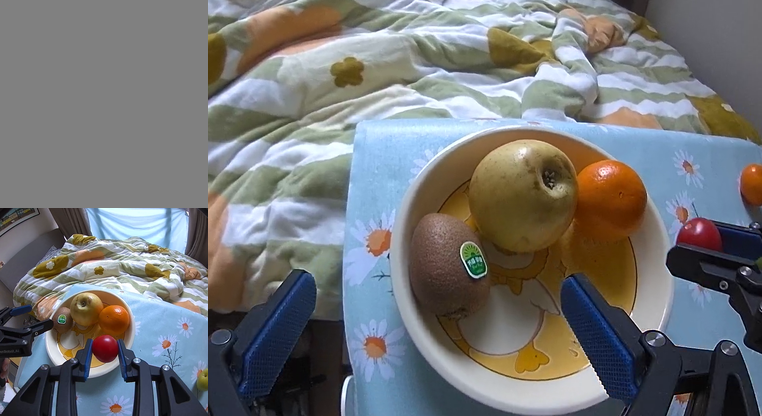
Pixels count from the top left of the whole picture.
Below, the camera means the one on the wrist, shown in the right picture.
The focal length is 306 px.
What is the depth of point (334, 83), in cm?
52.6
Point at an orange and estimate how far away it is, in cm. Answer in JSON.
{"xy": [610, 197], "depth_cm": 17.5}
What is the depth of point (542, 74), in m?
0.500
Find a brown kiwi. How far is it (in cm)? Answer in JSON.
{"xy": [447, 266], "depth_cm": 15.3}
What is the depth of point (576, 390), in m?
0.135
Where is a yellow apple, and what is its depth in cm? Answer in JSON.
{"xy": [523, 194], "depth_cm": 16.0}
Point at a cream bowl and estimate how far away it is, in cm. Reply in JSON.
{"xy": [402, 222], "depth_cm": 17.7}
